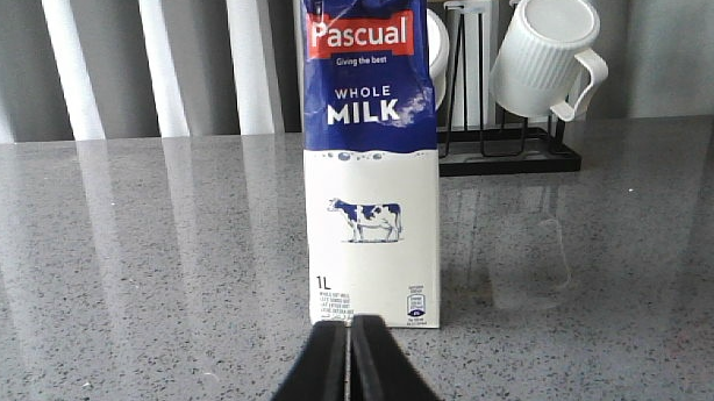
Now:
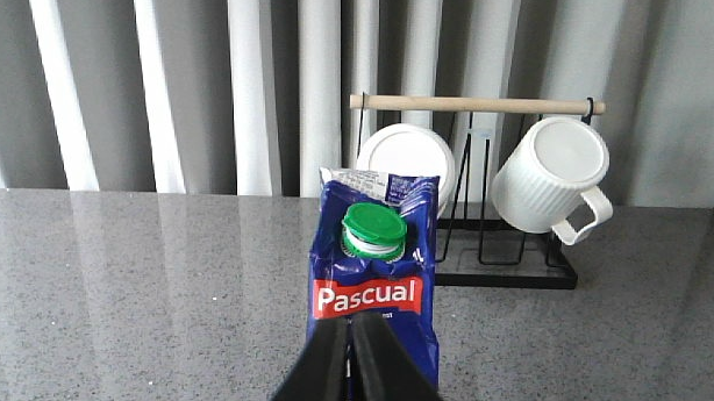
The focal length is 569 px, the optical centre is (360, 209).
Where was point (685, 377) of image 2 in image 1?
[696, 217]
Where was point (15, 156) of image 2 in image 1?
[22, 111]
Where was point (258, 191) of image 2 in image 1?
[260, 128]
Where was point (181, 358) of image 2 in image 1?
[191, 234]
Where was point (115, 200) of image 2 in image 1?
[121, 144]
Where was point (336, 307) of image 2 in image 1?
[330, 41]
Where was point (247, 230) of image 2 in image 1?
[251, 154]
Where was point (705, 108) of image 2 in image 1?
[695, 9]
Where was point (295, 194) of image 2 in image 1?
[297, 130]
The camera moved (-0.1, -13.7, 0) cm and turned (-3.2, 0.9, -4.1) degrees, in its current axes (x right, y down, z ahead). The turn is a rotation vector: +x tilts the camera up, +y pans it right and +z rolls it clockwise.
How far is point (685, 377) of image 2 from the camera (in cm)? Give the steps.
Same point in image 1: (696, 217)
Lens distortion: small
Corrected for the turn = (696, 217) rotated by (3.2, -0.9, 4.1) degrees = (684, 209)
Parallax in y = 209 - 377 = -168 px
Pixels from centre = 209 - 209 = 0 px
Depth = (focal length * move down - pixels from centre * move ahead) / parallax = (569 * (-13.7) - 0 * 0) / (-168) = (-7795.3 - 0) / (-168) = -7795.3 / (-168) = 46.4 cm
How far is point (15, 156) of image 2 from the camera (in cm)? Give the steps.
Same point in image 1: (22, 111)
Lens distortion: small
Corrected for the turn = (22, 111) rotated by (3.2, -0.9, 4.1) degrees = (15, 52)
Parallax in y = 52 - 156 = -104 px
Pixels from centre = 52 - 209 = -157 px
Depth = (focal length * move down - pixels from centre * move ahead) / parallax = (569 * (-13.7) - (-157) * 0) / (-104) = (-7795.3 - 0) / (-104) = -7795.3 / (-104) = 75.0 cm
